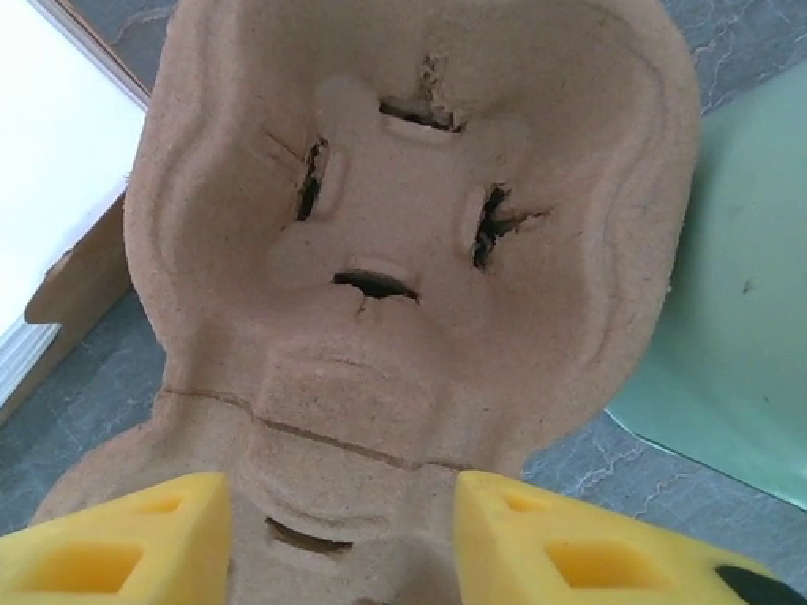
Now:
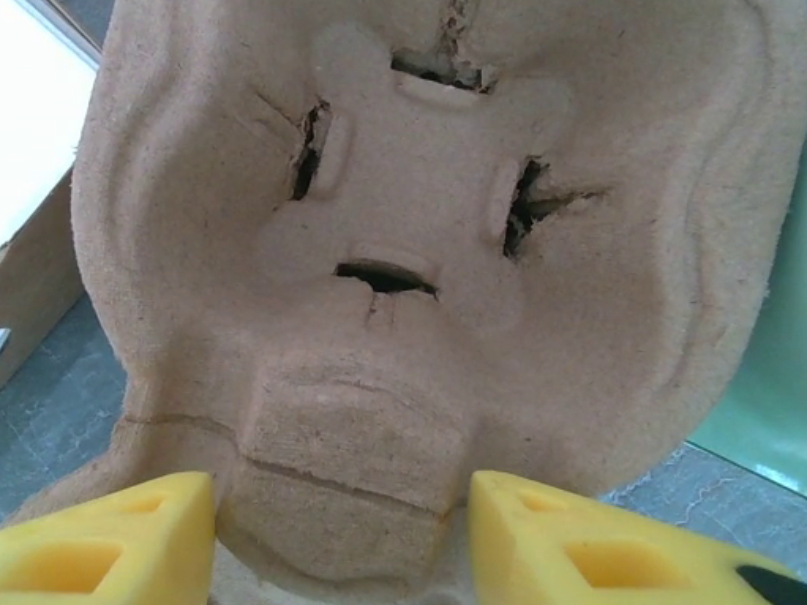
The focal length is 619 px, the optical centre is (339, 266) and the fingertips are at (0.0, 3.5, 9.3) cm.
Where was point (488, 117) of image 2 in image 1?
[460, 152]
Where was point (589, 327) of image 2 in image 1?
[538, 321]
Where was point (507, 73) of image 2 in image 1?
[475, 115]
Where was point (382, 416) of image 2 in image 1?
[367, 386]
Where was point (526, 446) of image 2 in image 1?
[484, 414]
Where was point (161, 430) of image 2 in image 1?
[192, 401]
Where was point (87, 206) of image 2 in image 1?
[137, 222]
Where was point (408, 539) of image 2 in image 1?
[387, 483]
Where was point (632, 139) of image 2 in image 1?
[569, 169]
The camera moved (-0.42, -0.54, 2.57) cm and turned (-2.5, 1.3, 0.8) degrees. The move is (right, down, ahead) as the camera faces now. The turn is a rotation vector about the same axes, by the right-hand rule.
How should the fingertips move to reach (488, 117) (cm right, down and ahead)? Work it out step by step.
Same point in image 1: (460, 152)
Lens distortion: small
With the camera's turn undone = (460, 152) rotated by (2.5, -1.3, -0.8) degrees = (445, 123)
Disparity in x = 445 - 488 = -43 px
Pixels from centre = 445 - 339 = 106 px
Depth = (focal length × move right - pixels from centre × move ahead) / disparity = (619 × (-0.42) - 106 × 2.57) / (-43) = (-259.98 - 272.42) / (-43) = -532.4 / (-43) = 12.4 cm
Right of the camera = (x - centre x) × depth / focal length = (488 - 339) × 12.4 / 619 = 3.0 cm
Down from the camera = (y - centre y) × depth / focal length = (117 - 266) × 12.4 / 619 = -3.0 cm
Offset = (right, down, depth) - fingertips = (3.0, -3.0, 12.4) - (0.0, 3.5, 9.3) = (3.0, -6.5, 3.1) cm
Between the fingers? no
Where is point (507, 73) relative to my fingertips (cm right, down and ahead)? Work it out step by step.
Same point in image 1: (475, 115)
Lens distortion: small
With the camera's turn undone = (475, 115) rotated by (2.5, -1.3, -0.8) degrees = (460, 85)
Disparity in x = 460 - 507 = -47 px
Pixels from centre = 460 - 339 = 121 px
Depth = (focal length × move right - pixels from centre × move ahead) / disparity = (619 × (-0.42) - 121 × 2.57) / (-47) = (-259.98 - 310.97) / (-47) = -570.95 / (-47) = 12.1 cm
Right of the camera = (x - centre x) × depth / focal length = (507 - 339) × 12.1 / 619 = 3.3 cm
Down from the camera = (y - centre y) × depth / focal length = (73 - 266) × 12.1 / 619 = -3.8 cm
Offset = (right, down, depth) - fingertips = (3.3, -3.8, 12.1) - (0.0, 3.5, 9.3) = (3.3, -7.3, 2.8) cm
Between the fingers? no
